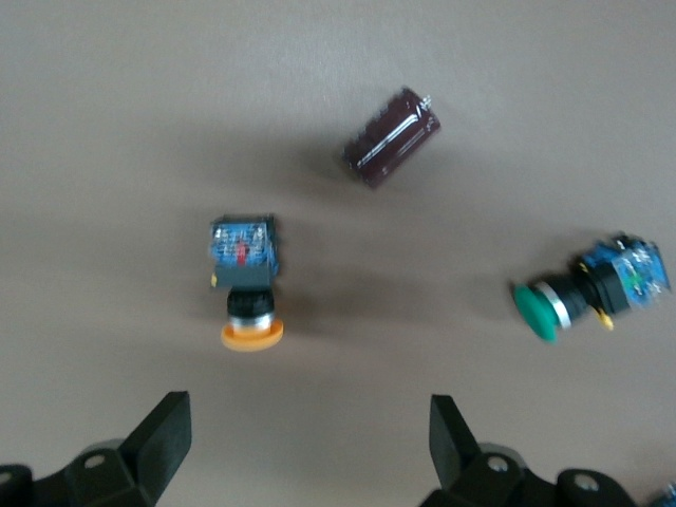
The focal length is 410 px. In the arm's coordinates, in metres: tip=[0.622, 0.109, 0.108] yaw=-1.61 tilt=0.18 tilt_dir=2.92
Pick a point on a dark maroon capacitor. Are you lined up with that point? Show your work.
Dark maroon capacitor: pixel (407, 121)
Spot straight below the gripper: (328, 296)
Offset right in the picture ~ 0.045 m
Offset up in the picture ~ 0.110 m
Picture right, in the arm's axes = (cos(yaw), sin(yaw)) = (cos(-1.61), sin(-1.61)) = (-0.039, -0.999)
Picture up, in the arm's axes = (-sin(yaw), cos(yaw)) = (0.999, -0.039)
Move = offset right * picture right + offset up * picture up = 0.045 * (-0.039, -0.999) + 0.110 * (0.999, -0.039) = (0.108, -0.049) m
New position = tip + move = (0.622, 0.109) + (0.108, -0.049) = (0.730, 0.060) m
Distance to move = sqrt(0.108**2 + (-0.049)**2) = 0.119 m
Lined up (within 0.02 m)? 0.119 >= 0.02, so no
